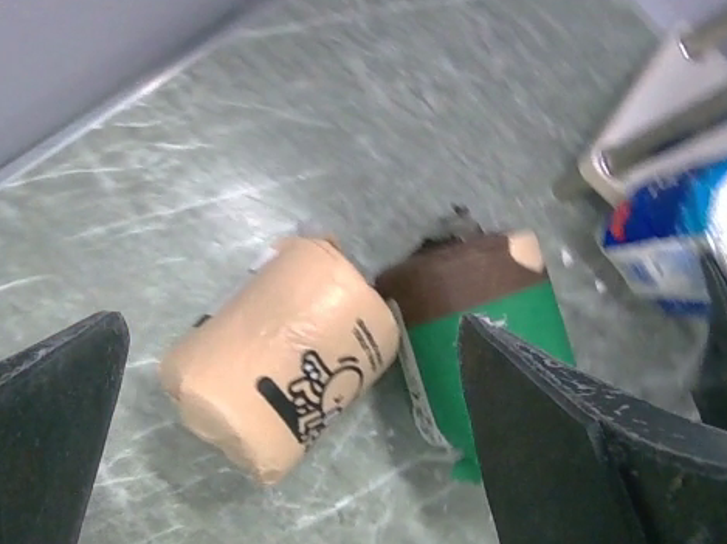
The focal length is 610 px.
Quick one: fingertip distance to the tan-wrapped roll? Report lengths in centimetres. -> Around 18.5 centimeters to the tan-wrapped roll.
